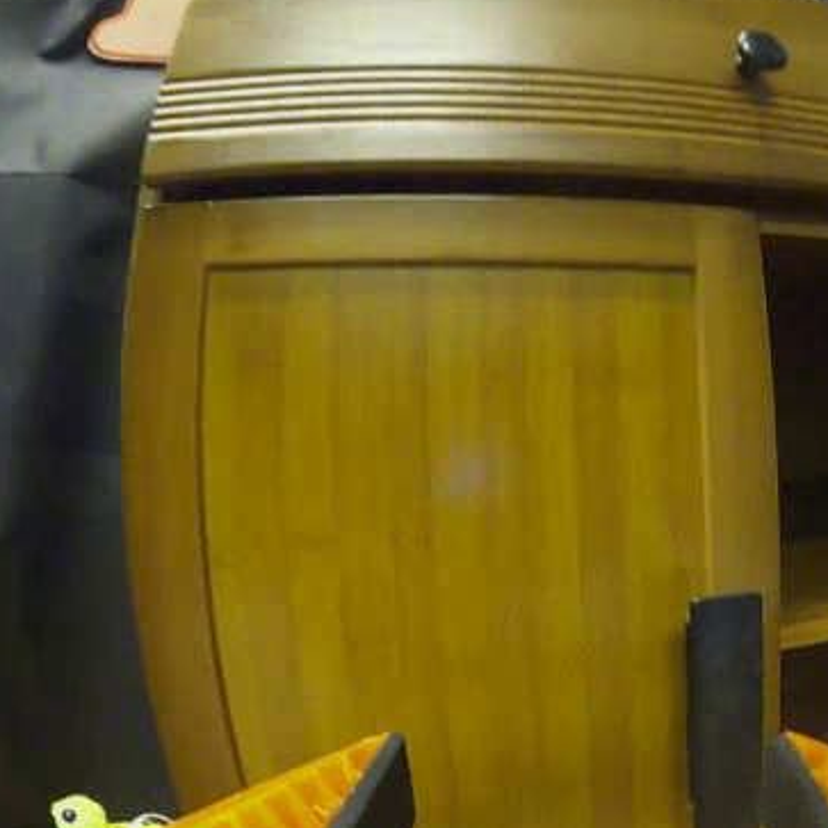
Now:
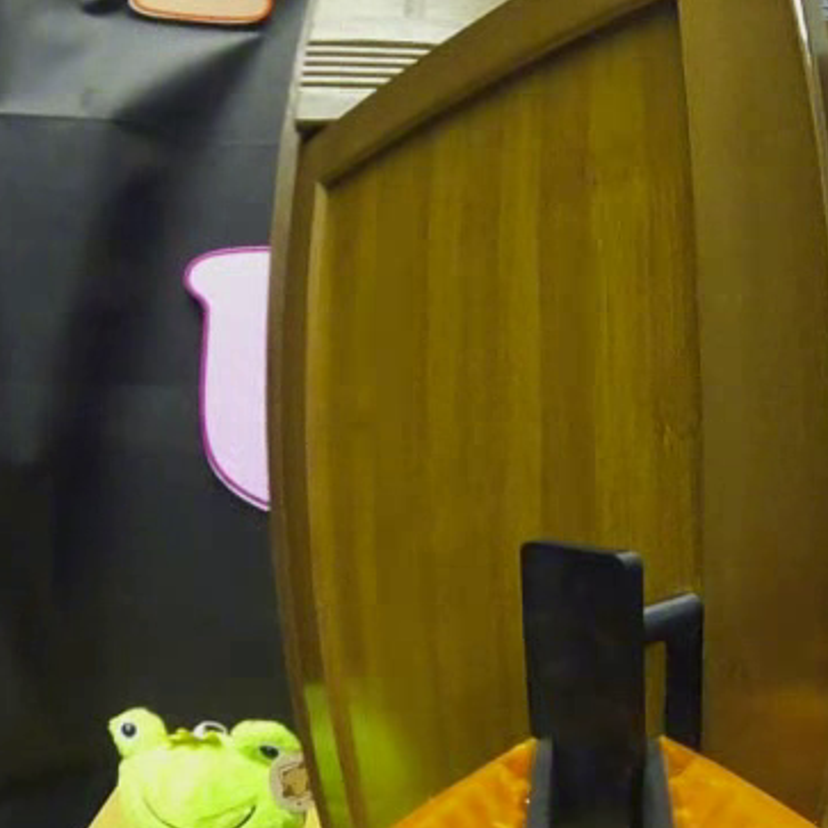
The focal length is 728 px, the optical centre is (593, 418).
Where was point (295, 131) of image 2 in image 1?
[150, 180]
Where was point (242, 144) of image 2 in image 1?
hidden
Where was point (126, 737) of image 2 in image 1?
[67, 823]
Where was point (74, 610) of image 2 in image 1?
[51, 683]
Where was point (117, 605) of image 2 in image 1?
[92, 679]
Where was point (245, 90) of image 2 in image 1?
hidden
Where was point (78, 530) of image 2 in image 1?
[51, 603]
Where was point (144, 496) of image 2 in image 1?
[118, 568]
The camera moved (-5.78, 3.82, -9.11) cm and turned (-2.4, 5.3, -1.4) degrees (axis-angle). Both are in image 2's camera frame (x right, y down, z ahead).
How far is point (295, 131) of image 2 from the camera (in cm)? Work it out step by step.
In image 1: (150, 180)
Lens distortion: too large to triangulate
Depth by eye ≈ 32.6 cm
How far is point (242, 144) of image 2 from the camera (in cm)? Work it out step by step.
In image 1: hidden, so can't triangulate
Depth by eye ≈ 67.4 cm
